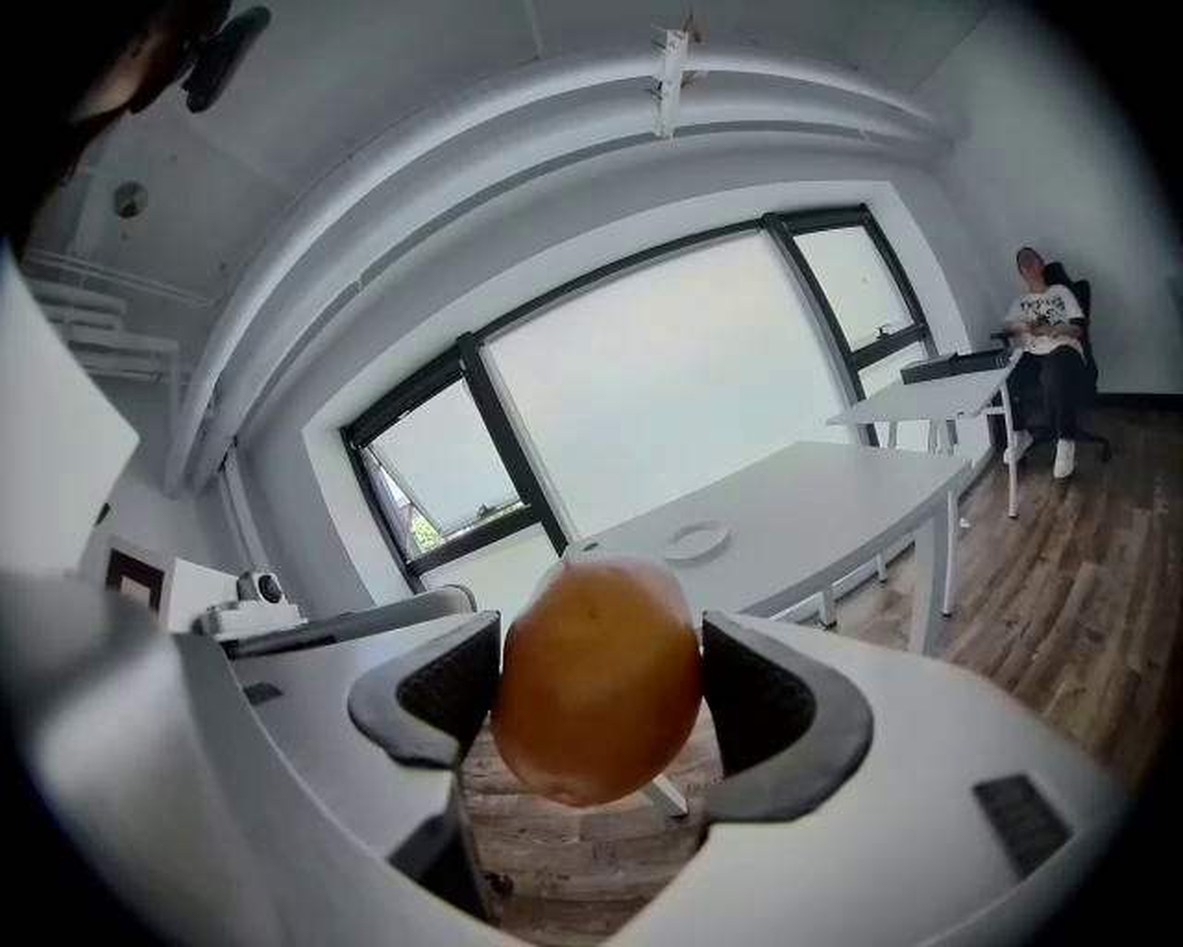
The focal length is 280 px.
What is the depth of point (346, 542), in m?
1.03
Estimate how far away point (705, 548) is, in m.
0.51
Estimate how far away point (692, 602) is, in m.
0.39
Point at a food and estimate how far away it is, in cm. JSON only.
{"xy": [601, 676], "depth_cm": 7.6}
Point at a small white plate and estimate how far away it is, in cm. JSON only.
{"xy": [695, 541], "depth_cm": 56.0}
